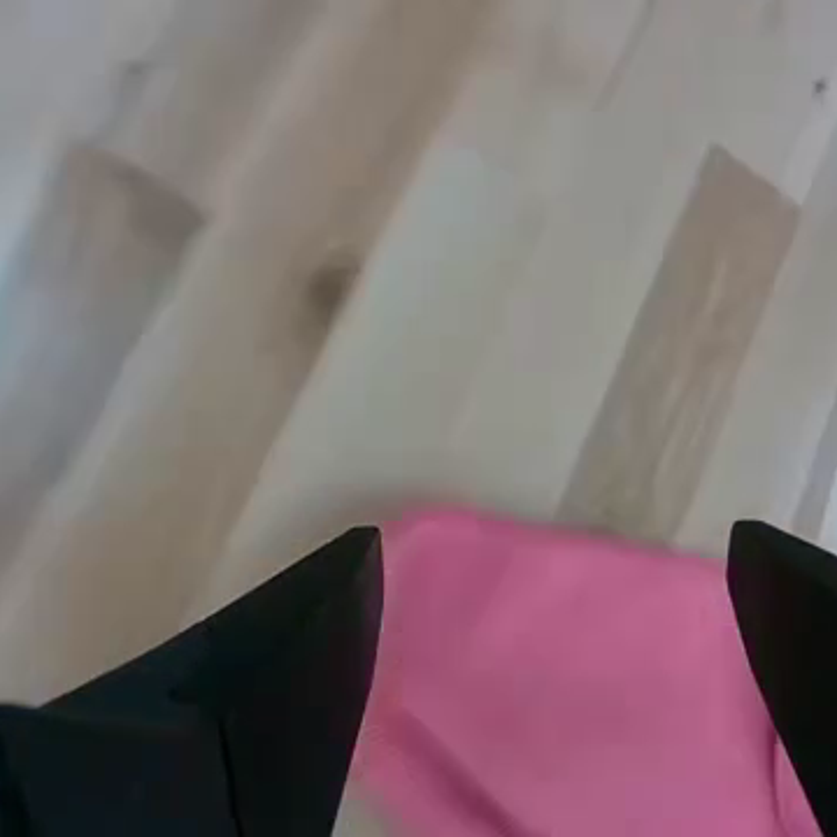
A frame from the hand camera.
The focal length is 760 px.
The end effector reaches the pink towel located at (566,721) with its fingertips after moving 1.6cm to the right, 11.3cm down and 9.5cm forward.
